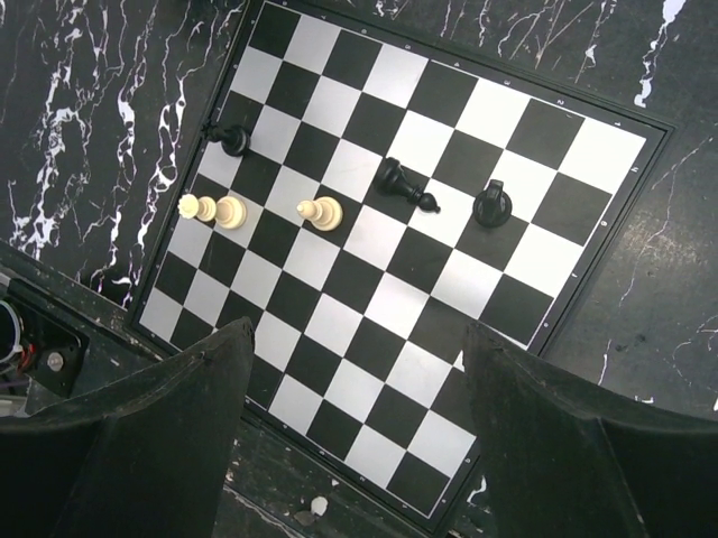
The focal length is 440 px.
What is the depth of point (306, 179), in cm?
32.7
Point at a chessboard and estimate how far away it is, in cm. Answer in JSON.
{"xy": [360, 308], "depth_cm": 31.7}
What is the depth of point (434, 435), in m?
0.305
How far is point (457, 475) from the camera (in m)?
0.302
